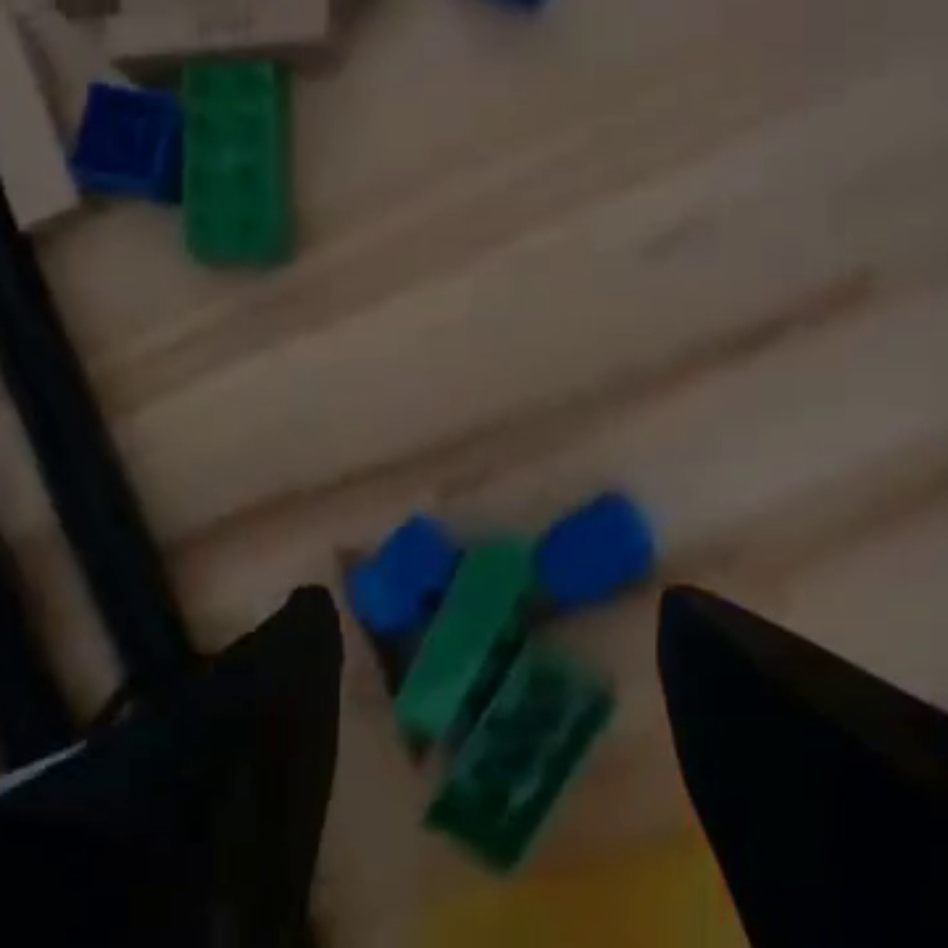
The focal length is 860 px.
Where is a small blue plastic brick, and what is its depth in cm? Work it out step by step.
Position in the image: (127, 148)
Endpoints: (122, 193), (139, 89)
Size in pixels = √((139 − 122)² + (193 − 89)²) = 105 px
Real size ≈ 3.5 cm
Depth = focal length × real size ÷ size in pixels = 860 × 3.5 ÷ 105 = 28.7 cm
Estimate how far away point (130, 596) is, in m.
0.29
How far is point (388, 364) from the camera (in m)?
0.29
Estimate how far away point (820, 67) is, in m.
0.27
